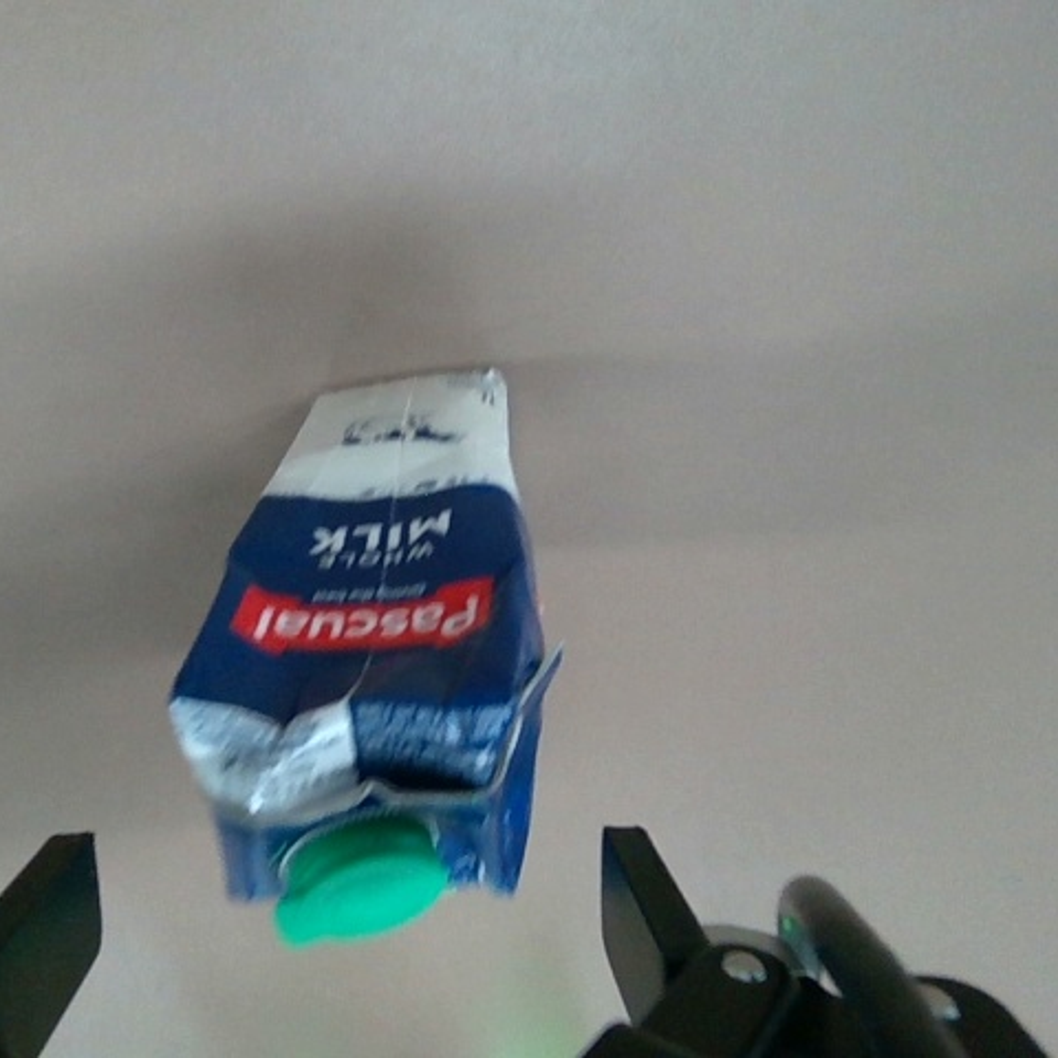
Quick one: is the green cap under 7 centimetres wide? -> yes
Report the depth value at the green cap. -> Depth: 16.3 centimetres.
